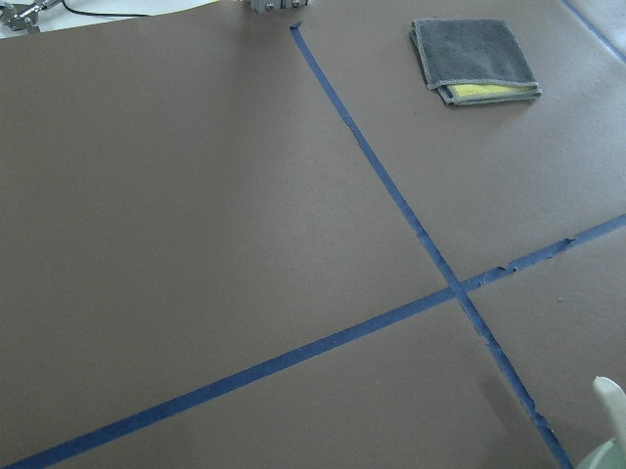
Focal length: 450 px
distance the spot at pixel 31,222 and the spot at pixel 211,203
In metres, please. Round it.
0.14 metres
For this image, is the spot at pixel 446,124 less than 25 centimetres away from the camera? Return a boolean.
false
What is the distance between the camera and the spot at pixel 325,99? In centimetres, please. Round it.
46 centimetres
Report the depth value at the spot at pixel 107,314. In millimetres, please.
323 millimetres
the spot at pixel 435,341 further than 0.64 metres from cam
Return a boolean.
false
